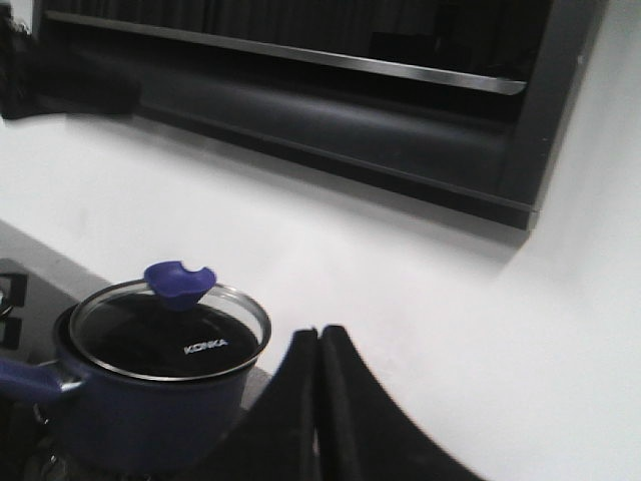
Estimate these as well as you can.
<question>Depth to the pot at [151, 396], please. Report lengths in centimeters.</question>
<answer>~35.5 cm</answer>
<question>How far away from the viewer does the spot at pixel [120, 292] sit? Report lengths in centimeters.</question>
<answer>~46.7 cm</answer>
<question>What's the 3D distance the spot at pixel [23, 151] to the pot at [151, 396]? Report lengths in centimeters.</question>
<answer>~87.5 cm</answer>
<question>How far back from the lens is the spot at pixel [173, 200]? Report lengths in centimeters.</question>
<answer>~79.4 cm</answer>
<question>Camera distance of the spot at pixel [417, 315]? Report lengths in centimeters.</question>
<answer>~59.4 cm</answer>
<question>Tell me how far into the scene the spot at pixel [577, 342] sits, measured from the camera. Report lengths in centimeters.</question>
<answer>~51.2 cm</answer>
